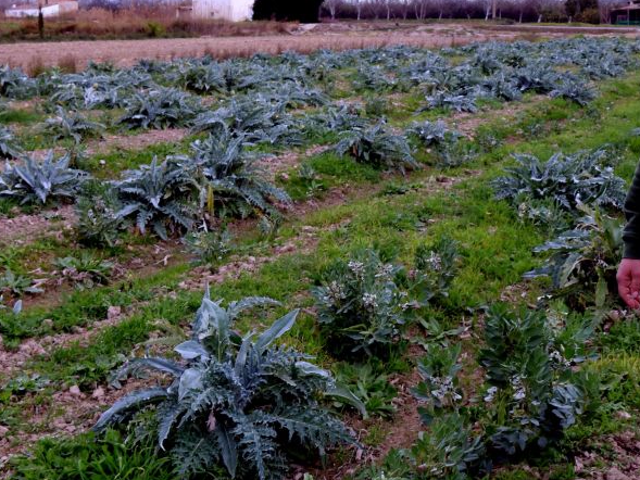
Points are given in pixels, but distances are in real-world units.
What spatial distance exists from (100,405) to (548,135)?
10.1 m

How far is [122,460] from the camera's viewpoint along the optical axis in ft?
12.5

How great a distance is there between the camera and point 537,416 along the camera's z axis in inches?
152

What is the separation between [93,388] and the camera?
4.79 metres

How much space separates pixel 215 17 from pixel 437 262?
6473cm

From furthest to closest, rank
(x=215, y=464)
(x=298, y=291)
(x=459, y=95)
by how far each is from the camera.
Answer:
(x=459, y=95) > (x=298, y=291) > (x=215, y=464)

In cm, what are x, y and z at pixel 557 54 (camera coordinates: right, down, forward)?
(830, -647, 2697)

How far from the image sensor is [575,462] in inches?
158

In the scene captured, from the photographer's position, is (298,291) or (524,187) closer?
(298,291)

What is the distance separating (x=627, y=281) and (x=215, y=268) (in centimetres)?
413

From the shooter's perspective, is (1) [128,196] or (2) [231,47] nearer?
(1) [128,196]

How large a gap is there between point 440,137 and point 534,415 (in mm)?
7978

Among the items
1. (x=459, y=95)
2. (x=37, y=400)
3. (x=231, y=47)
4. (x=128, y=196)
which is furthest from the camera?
(x=231, y=47)

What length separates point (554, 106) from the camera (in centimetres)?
1532

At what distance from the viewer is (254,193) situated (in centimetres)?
850

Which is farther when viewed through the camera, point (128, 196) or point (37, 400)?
point (128, 196)

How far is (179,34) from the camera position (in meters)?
50.1

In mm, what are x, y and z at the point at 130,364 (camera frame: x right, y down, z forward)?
(-981, 655, 4311)

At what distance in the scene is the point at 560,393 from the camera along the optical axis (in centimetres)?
389

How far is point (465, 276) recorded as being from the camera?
644 centimetres

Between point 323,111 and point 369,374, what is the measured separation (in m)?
9.32

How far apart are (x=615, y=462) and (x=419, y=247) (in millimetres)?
3168

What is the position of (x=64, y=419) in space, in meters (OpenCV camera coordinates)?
(-1.37, 0.97, 4.47)
